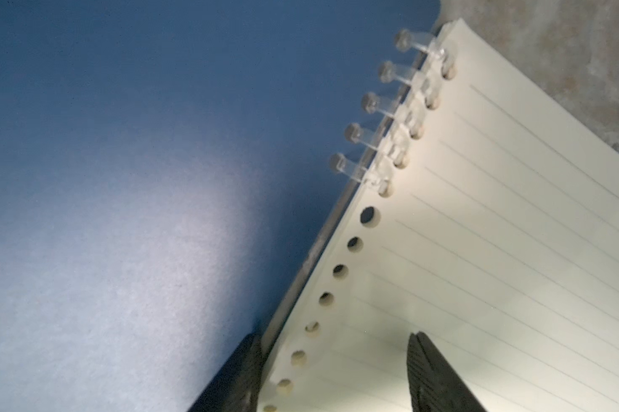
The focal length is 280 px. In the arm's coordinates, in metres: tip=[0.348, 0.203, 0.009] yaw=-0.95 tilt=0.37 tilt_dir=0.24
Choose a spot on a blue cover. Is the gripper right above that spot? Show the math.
Blue cover: at (144, 82)
Where the gripper would land: (328, 342)
Gap right in the image ≈ -0.053 m
Gap up in the image ≈ 0.079 m
Image right, in the arm's axes = (cos(yaw), sin(yaw)) = (cos(-0.95), sin(-0.95)) = (0.582, -0.813)
Image up, in the arm's axes = (-sin(yaw), cos(yaw)) = (0.813, 0.582)
Move = gap right × image right + gap up × image up = -0.053 × (0.582, -0.813) + 0.079 × (0.813, 0.582) = (0.033, 0.089) m
New position = tip + move = (0.348, 0.203) + (0.033, 0.089) = (0.381, 0.292) m
Distance to move = √(0.033² + 0.089²) = 0.095 m
Lined up (within 0.02 m)? 0.095 ≥ 0.02, so no
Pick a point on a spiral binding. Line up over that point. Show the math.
Spiral binding: at (405, 110)
Where the gripper would land: (328, 342)
Gap right in the image ≈ 0.024 m
Gap up in the image ≈ 0.075 m
Image right, in the arm's axes = (cos(yaw), sin(yaw)) = (cos(-0.95), sin(-0.95)) = (0.582, -0.813)
Image up, in the arm's axes = (-sin(yaw), cos(yaw)) = (0.813, 0.582)
Move = gap right × image right + gap up × image up = 0.024 × (0.582, -0.813) + 0.075 × (0.813, 0.582) = (0.075, 0.024) m
New position = tip + move = (0.348, 0.203) + (0.075, 0.024) = (0.423, 0.227) m
Distance to move = √(0.075² + 0.024²) = 0.079 m
Already lined up (within 0.02 m)? 0.079 ≥ 0.02, so no
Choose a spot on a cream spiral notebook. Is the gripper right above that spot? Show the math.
Cream spiral notebook: at (518, 246)
Where the gripper would land: (328, 342)
Gap right in the image ≈ 0.073 m
Gap up in the image ≈ 0.029 m
Image right, in the arm's axes = (cos(yaw), sin(yaw)) = (cos(-0.95), sin(-0.95)) = (0.582, -0.813)
Image up, in the arm's axes = (-sin(yaw), cos(yaw)) = (0.813, 0.582)
Move = gap right × image right + gap up × image up = 0.073 × (0.582, -0.813) + 0.029 × (0.813, 0.582) = (0.066, -0.042) m
New position = tip + move = (0.348, 0.203) + (0.066, -0.042) = (0.414, 0.161) m
Distance to move = √(0.066² + (-0.042)²) = 0.078 m
Lined up (within 0.02 m)? 0.078 ≥ 0.02, so no
